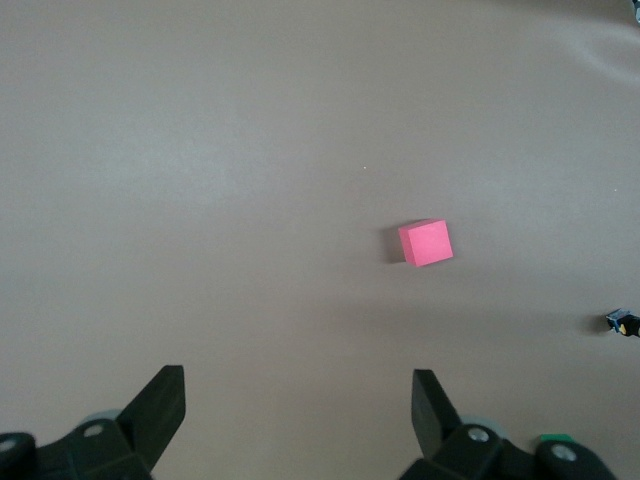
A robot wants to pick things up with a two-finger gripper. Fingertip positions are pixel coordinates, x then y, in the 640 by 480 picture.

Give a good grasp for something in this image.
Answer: [[412, 267], [437, 216]]

